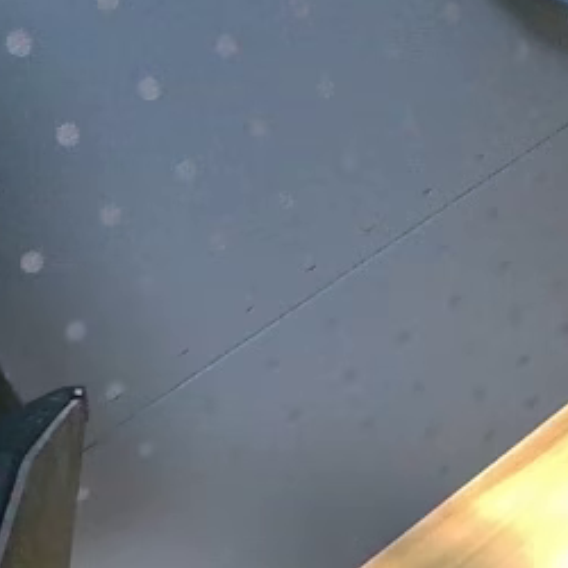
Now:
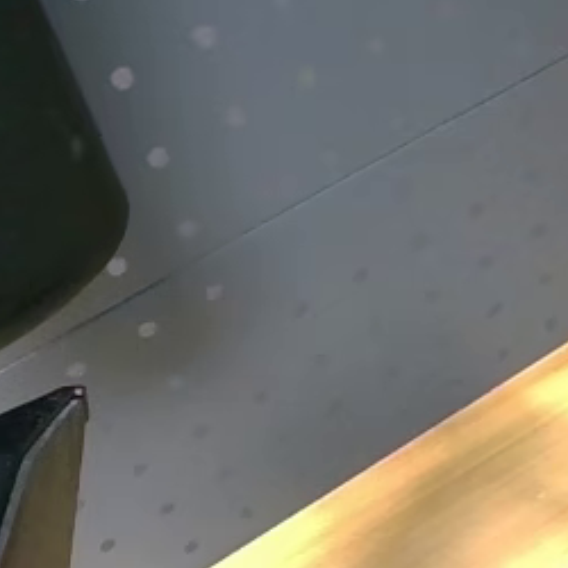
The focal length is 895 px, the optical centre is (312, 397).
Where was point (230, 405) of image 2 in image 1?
[173, 556]
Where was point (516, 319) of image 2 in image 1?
[454, 436]
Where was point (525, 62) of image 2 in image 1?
[433, 199]
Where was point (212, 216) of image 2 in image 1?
[137, 379]
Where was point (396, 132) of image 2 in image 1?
[313, 278]
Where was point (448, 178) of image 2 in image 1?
[370, 313]
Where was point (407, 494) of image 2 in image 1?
out of view
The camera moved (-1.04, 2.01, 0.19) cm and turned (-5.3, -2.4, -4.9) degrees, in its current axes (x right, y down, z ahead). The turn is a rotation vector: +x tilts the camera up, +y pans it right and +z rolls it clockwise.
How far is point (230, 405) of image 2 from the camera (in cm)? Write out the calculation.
Match in image 1: (173, 556)
Lens distortion: small
With the camera's turn undone = (173, 556) rotated by (5.3, 2.4, 4.9) degrees = (203, 461)
Parallax in y = 461 - 405 = 56 px
Pixels from centre = 461 - 397 = 64 px
Depth = (focal length × move down - pixels from centre × move ahead) / parallax = (895 × 2.01 - 64 × 0.19) / 56 = (1798.95 - 12.16) / 56 = 1786.79 / 56 = 31.9 cm
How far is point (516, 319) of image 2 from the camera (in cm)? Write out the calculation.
Match in image 1: (454, 436)
Lens distortion: small
With the camera's turn undone = (454, 436) rotated by (5.3, 2.4, 4.9) degrees = (492, 367)
Parallax in y = 367 - 319 = 48 px
Pixels from centre = 367 - 397 = -30 px
Depth = (focal length × move down - pixels from centre × move ahead) / parallax = (895 × 2.01 - (-30) × 0.19) / 48 = (1798.95 - (-5.7)) / 48 = 1804.65 / 48 = 37.6 cm
